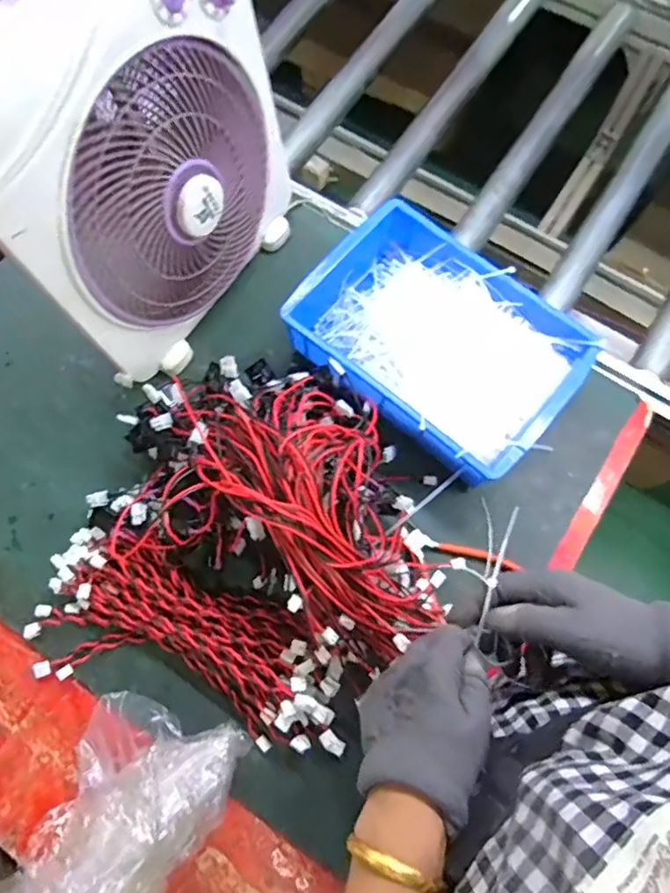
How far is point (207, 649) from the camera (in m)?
0.556
